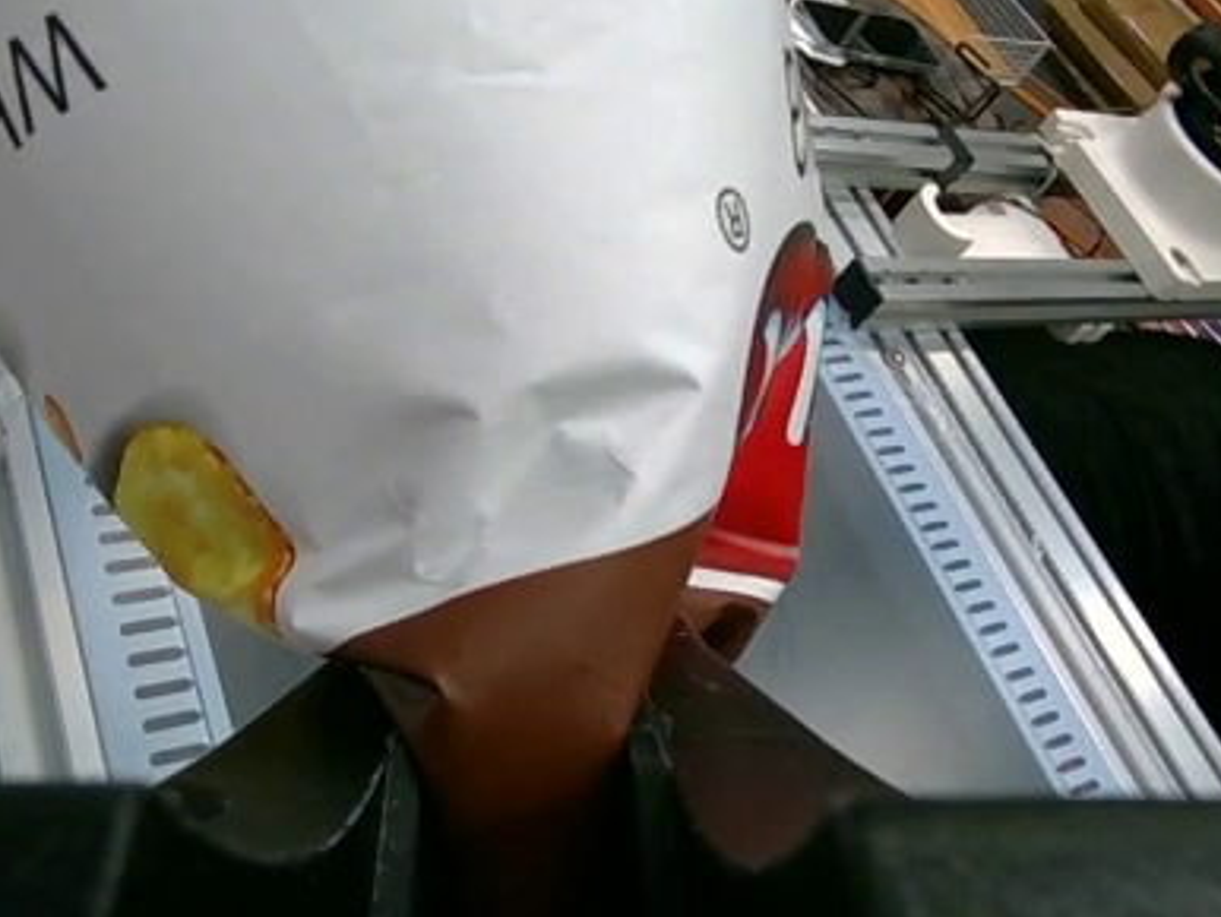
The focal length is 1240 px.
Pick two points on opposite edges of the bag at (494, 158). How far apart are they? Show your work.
True span ≈ 6.9 cm
Opposite edges: (8, 362), (784, 38)
Span in the image = √((784 − 8)² + (362 − 38)²) = 841 px
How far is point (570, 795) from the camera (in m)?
0.089
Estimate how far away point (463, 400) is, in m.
0.085
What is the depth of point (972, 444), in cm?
65.2
